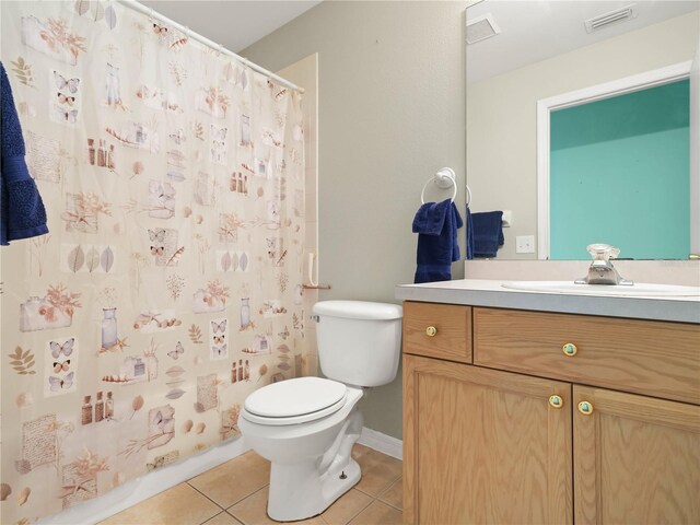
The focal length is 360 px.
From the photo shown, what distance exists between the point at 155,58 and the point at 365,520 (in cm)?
200

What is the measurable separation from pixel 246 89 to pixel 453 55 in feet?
3.29

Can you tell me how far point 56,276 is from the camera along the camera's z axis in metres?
1.23

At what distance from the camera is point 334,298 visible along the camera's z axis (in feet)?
6.62

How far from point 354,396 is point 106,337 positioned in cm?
97

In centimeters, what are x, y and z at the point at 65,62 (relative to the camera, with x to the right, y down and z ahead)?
(-98, -69, 125)

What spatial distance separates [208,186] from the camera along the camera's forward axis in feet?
5.47

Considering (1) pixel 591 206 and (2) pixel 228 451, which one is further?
(2) pixel 228 451

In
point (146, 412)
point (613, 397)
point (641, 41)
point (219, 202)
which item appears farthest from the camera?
point (219, 202)

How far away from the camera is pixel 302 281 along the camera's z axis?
84.1 inches

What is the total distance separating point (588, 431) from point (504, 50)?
55.2 inches

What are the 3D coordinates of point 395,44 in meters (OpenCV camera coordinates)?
(0.22, -1.06, 1.76)

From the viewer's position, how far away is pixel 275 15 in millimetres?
2164

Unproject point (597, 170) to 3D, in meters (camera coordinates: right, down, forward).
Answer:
(0.88, -0.33, 1.29)

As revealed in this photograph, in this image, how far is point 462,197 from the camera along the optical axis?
157 cm

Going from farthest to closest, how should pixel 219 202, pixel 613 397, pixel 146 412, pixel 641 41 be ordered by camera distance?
pixel 219 202 > pixel 146 412 > pixel 641 41 > pixel 613 397

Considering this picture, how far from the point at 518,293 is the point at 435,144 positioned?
948 mm

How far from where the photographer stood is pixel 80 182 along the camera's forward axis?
1283mm

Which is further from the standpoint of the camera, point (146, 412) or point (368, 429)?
point (368, 429)

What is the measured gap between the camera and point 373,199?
6.08 feet

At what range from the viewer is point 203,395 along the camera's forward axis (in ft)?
5.42

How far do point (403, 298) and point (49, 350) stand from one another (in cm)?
118
